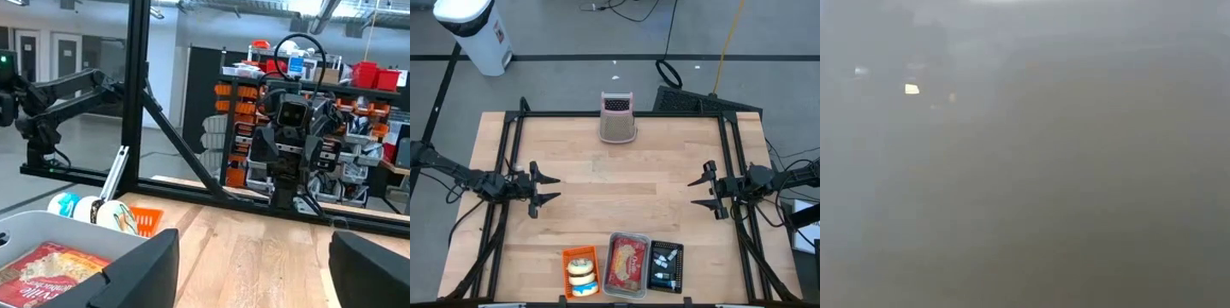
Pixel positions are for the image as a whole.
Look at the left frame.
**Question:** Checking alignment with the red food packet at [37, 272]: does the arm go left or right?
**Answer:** Left, that's it.

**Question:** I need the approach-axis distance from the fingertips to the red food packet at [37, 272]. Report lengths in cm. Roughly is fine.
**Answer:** Roughly 21 centimetres.

